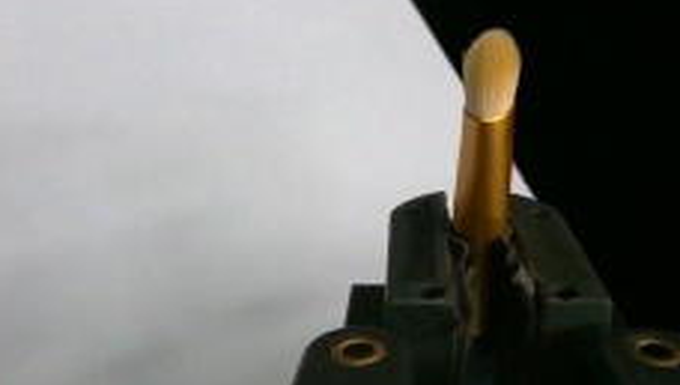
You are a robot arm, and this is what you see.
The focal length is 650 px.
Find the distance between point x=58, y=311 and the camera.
About 8.8 in.
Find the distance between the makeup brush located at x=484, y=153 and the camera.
About 3.7 in.
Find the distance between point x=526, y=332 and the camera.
About 3.1 in.
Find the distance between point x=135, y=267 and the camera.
About 9.7 in.
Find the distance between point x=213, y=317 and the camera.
About 9.9 in.
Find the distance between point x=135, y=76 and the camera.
About 11.3 in.
